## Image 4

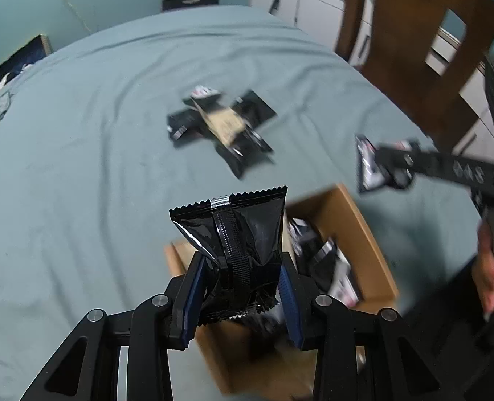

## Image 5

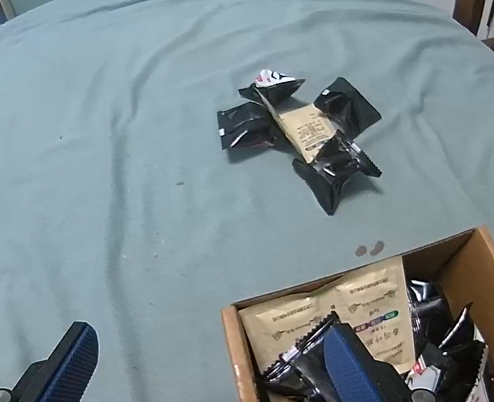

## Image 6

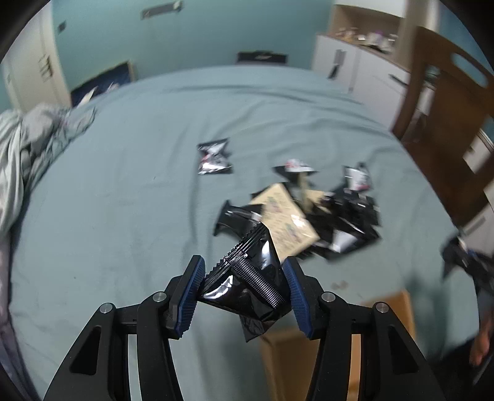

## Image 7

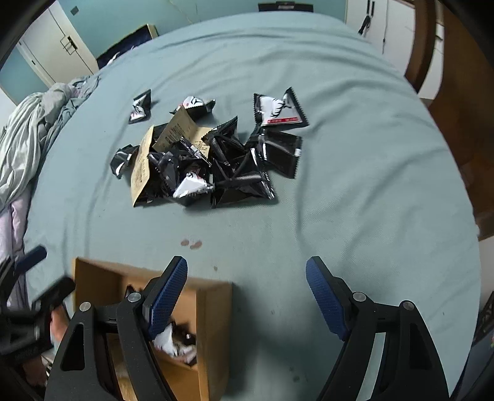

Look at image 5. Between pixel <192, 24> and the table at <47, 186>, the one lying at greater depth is pixel <192, 24>.
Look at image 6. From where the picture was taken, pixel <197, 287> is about 9.6 cm away.
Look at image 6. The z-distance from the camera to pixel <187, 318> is 7.4 cm.
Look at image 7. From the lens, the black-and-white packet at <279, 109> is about 21.0 cm away.
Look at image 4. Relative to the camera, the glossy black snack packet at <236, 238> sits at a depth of 11.3 cm.
